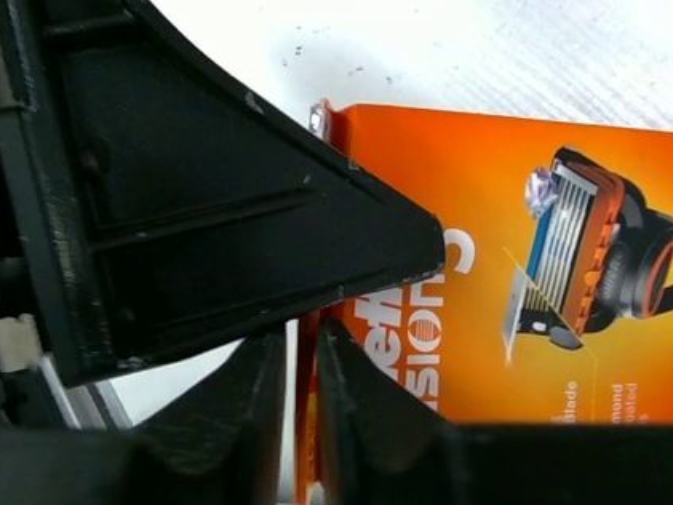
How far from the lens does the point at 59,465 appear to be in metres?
0.03

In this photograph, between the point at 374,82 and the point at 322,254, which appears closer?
the point at 322,254

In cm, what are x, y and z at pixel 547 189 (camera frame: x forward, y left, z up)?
(16.9, -5.6, 1.7)

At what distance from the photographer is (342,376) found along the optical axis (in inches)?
4.04

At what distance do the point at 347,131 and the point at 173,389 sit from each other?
0.26 metres

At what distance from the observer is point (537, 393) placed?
169 mm

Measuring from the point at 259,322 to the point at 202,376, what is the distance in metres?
0.24

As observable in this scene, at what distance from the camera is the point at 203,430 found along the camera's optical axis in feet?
0.26

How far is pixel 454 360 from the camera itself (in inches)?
6.33

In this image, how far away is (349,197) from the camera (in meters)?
0.14

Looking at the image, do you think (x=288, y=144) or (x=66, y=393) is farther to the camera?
(x=66, y=393)

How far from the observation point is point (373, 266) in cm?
13.9

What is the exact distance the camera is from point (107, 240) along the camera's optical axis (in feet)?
0.37

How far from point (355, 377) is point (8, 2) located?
0.09m

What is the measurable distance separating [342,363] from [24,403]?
0.40 metres

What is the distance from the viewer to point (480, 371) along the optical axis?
164 mm

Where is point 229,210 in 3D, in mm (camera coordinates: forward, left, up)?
(126, 22, 9)

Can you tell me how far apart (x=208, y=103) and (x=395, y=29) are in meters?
0.22

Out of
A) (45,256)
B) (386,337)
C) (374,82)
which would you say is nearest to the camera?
(45,256)

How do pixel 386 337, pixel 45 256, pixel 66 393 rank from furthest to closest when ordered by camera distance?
pixel 66 393 → pixel 386 337 → pixel 45 256

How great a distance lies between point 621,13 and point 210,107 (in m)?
0.22

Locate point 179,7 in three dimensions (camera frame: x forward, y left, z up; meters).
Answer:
(0.399, 0.101, 0.159)

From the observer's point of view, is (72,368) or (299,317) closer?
(72,368)
